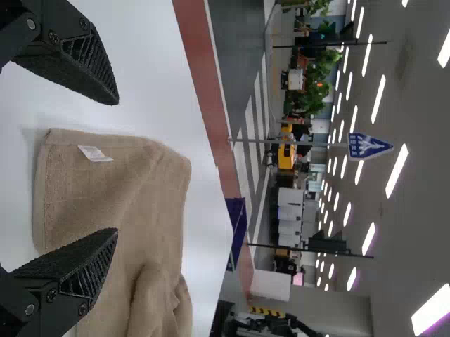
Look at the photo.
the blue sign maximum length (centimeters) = 49
